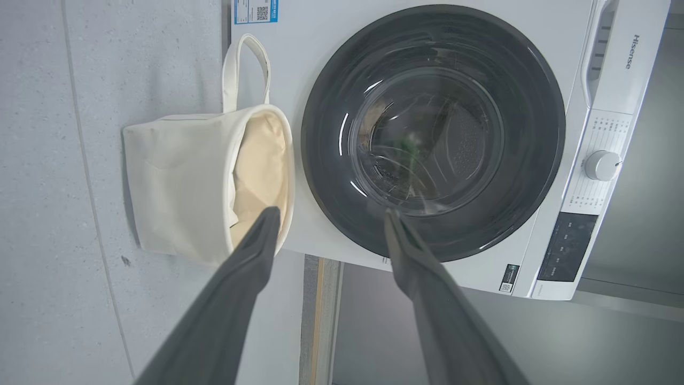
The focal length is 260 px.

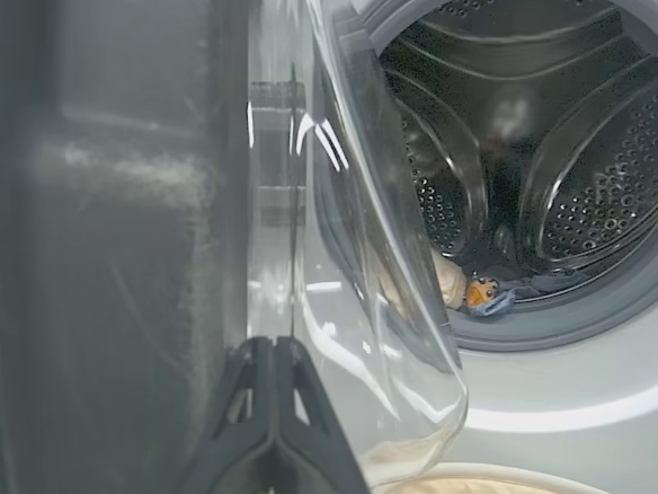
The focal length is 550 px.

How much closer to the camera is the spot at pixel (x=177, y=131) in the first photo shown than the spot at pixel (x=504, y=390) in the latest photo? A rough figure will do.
0.14 m
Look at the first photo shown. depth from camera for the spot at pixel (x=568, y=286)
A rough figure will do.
roughly 0.54 m
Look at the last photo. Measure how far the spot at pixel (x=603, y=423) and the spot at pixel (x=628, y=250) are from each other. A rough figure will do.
roughly 0.16 m
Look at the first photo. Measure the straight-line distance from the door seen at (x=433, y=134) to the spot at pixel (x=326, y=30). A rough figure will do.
roughly 0.31 m
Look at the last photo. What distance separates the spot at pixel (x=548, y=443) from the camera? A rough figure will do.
roughly 0.53 m
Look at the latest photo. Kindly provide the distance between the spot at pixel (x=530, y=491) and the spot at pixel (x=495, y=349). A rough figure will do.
roughly 0.14 m
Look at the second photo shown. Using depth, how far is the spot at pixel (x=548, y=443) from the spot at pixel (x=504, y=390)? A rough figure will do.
roughly 0.06 m
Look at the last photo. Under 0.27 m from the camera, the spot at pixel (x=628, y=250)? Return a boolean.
false
